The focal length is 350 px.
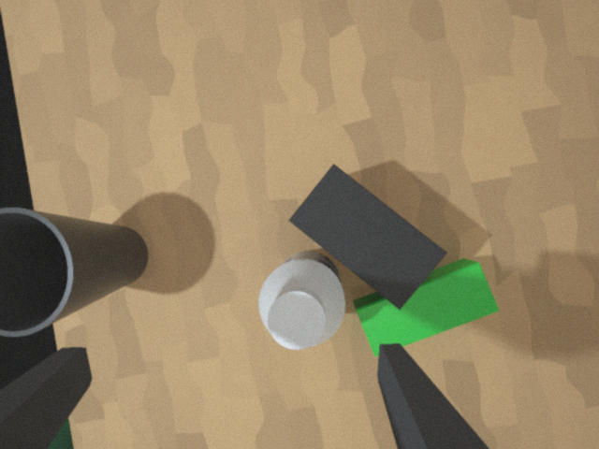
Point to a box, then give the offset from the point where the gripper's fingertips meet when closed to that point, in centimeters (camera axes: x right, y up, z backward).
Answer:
(367, 237), offset (6.4, 3.8, -10.1)

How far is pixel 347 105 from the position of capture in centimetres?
29.5

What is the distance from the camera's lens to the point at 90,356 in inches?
12.34

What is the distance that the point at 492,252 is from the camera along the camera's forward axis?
285 millimetres

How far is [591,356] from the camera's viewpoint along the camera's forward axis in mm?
279

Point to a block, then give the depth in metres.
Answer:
(429, 306), 0.257 metres

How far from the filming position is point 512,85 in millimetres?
284

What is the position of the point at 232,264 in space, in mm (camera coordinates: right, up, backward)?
(-58, -35, -303)

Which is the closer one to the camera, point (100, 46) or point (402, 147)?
point (402, 147)

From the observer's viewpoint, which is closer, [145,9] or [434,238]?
[434,238]

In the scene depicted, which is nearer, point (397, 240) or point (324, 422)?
point (397, 240)

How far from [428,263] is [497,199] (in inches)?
4.58

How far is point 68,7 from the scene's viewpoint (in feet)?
1.033

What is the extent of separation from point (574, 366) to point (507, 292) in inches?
3.06

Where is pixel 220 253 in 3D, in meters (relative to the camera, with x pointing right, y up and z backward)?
(-0.069, -0.025, -0.304)

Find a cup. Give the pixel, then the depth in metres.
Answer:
(46, 268), 0.265 metres

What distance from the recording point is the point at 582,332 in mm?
280

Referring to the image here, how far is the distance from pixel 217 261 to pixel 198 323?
0.186 ft

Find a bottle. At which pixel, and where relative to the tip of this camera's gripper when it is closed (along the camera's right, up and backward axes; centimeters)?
[299,303], offset (2.2, 0.6, -6.1)

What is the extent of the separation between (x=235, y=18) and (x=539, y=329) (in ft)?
1.195

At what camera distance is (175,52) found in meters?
0.307
